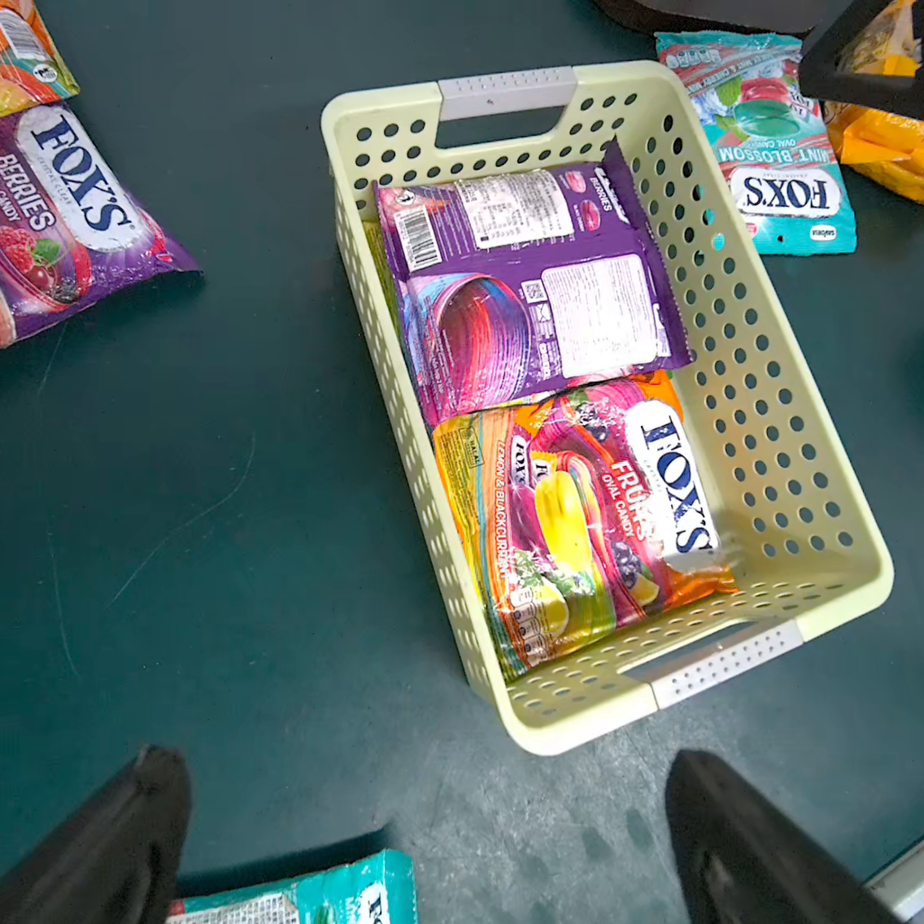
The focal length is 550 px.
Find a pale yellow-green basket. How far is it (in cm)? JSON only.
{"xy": [791, 513], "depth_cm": 30.0}
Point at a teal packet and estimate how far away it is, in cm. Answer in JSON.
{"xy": [764, 127], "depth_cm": 39.6}
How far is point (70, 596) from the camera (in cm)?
26.7
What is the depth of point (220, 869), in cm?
25.4
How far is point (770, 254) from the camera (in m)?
0.399
